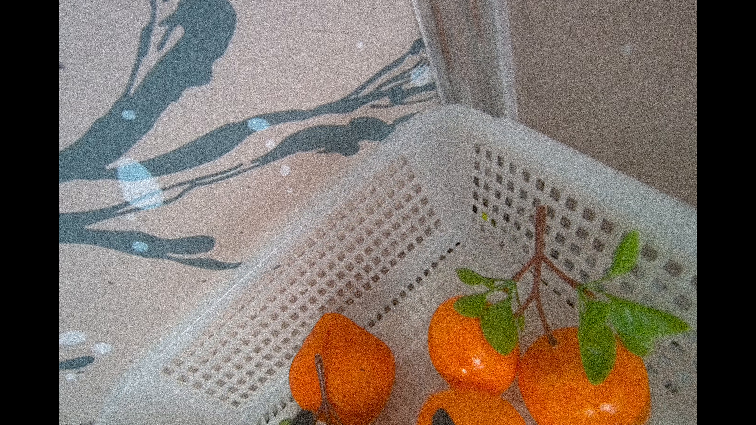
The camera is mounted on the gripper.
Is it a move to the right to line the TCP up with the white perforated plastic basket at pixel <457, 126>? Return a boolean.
True
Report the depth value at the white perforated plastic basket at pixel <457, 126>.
22.7 cm.
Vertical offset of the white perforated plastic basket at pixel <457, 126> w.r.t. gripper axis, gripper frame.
Up by 5.7 cm.
